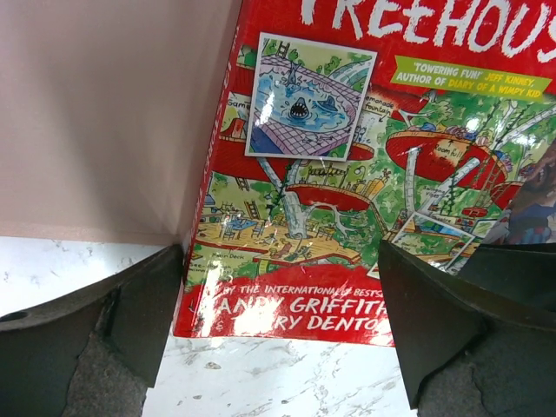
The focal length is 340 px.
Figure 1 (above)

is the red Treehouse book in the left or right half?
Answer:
right
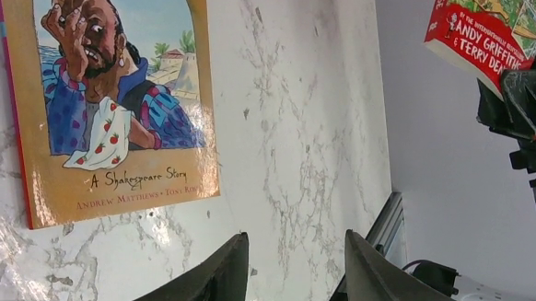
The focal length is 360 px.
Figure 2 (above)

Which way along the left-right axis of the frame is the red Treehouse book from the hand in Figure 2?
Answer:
right
